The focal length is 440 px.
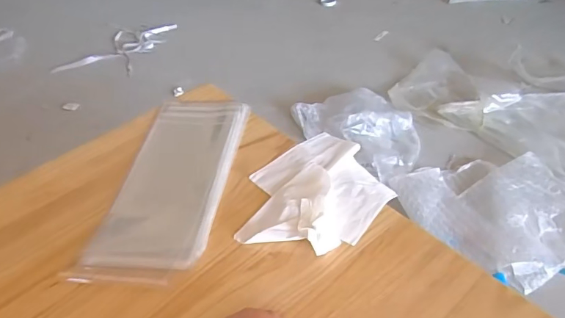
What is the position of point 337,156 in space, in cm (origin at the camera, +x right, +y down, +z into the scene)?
(8.2, -0.3, 65.3)

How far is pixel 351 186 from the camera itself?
1.996 ft

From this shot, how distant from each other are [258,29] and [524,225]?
1.404 m

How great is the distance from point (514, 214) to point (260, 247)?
83.7 centimetres

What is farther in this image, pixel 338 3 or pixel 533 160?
pixel 338 3

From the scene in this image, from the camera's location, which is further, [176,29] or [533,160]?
[176,29]

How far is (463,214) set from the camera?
3.772ft

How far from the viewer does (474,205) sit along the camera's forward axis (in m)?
1.175

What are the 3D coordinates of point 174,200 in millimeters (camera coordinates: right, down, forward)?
(-153, 59, 612)

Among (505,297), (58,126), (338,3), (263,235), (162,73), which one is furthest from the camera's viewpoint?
(338,3)

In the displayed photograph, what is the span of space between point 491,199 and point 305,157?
732 millimetres

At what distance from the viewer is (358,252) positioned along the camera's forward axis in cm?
53.7

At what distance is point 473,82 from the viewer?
1433mm

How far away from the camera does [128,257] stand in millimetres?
559

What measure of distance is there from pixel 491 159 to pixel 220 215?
37.98 inches

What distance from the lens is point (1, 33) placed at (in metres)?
2.147

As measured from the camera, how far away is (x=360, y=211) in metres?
0.579

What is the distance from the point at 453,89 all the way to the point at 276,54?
76.5 centimetres

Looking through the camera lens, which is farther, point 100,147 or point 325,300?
point 100,147

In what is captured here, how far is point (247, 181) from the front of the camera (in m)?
0.633

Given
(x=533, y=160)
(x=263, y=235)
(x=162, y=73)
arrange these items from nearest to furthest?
(x=263, y=235), (x=533, y=160), (x=162, y=73)

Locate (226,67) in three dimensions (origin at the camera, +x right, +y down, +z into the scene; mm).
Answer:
(-244, -396, 1896)

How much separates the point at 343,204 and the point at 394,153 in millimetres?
782
